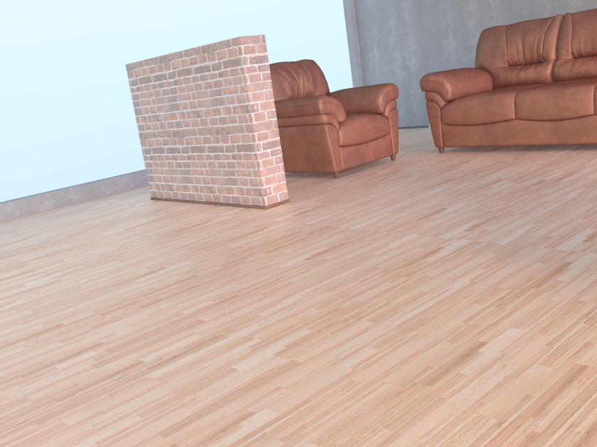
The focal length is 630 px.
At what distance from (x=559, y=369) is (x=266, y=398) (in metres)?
0.72

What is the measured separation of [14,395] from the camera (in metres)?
1.80

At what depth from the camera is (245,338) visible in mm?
1972

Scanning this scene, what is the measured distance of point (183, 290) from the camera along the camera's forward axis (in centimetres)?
254

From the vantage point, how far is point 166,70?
4.34 meters

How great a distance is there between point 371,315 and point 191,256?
1.29 m

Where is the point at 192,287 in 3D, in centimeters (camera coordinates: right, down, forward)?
(-44, 26, 257)

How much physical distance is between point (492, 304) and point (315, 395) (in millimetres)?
710

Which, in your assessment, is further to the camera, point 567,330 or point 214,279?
point 214,279

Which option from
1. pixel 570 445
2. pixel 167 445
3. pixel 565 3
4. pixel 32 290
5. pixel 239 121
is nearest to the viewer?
pixel 570 445

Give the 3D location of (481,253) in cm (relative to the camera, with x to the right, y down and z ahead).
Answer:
(72, 12, 247)

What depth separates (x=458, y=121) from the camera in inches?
195

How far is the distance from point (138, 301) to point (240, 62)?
5.99ft

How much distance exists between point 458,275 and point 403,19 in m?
5.52

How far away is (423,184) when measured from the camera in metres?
3.99

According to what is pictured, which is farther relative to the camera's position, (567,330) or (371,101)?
(371,101)

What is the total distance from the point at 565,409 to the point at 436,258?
1.16 metres

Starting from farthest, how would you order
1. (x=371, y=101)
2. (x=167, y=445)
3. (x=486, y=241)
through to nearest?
(x=371, y=101), (x=486, y=241), (x=167, y=445)

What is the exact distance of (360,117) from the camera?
4818 mm

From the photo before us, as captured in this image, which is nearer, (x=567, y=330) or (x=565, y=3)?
(x=567, y=330)

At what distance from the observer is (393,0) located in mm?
7168

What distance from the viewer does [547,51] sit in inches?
198

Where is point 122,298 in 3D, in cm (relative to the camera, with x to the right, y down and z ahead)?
(-72, 31, 255)
